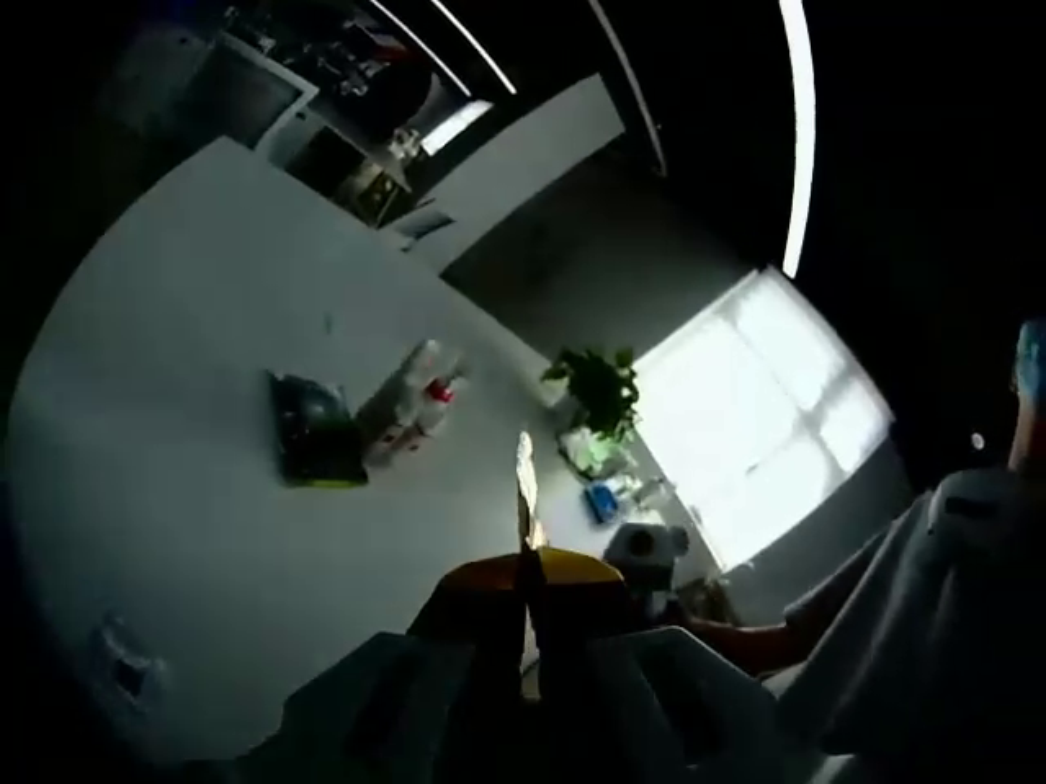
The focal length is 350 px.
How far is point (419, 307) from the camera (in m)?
0.88
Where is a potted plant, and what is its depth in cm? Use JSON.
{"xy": [600, 384], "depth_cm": 121.8}
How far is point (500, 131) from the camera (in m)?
2.19
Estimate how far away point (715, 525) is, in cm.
214.6
